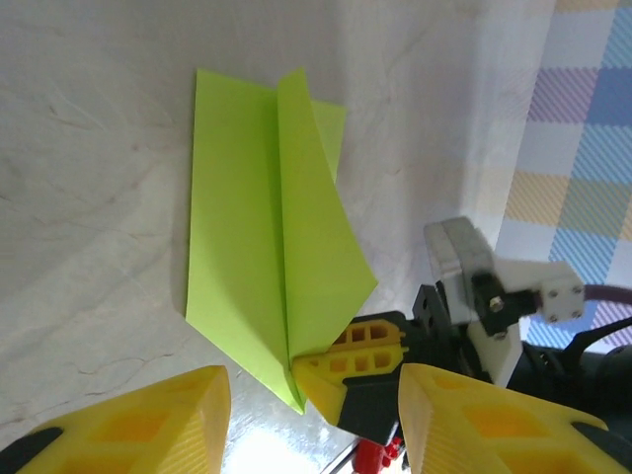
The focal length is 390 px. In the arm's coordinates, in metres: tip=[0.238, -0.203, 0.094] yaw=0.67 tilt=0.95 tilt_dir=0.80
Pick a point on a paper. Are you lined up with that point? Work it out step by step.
Paper: pixel (279, 274)
Going straight down, the gripper lands at: (133, 295)
Gap right in the picture ≈ 0.075 m
Gap up in the picture ≈ -0.020 m (measured in the arm's xy plane; from this camera angle, the point appears above the landing spot)
Picture right, in the arm's axes = (cos(yaw), sin(yaw)) = (cos(0.67), sin(0.67)) = (0.784, 0.621)
Picture up, in the arm's axes = (-sin(yaw), cos(yaw)) = (-0.621, 0.784)
Move = gap right × picture right + gap up × picture up = 0.075 × (0.784, 0.621) + (-0.020) × (-0.621, 0.784) = (0.071, 0.031) m
Goal = tip + move = (0.238, -0.203) + (0.071, 0.031) = (0.309, -0.172) m
Length of the move = √(0.071² + 0.031²) = 0.077 m
Lined up (within 0.02 m)? 0.077 ≥ 0.02, so no
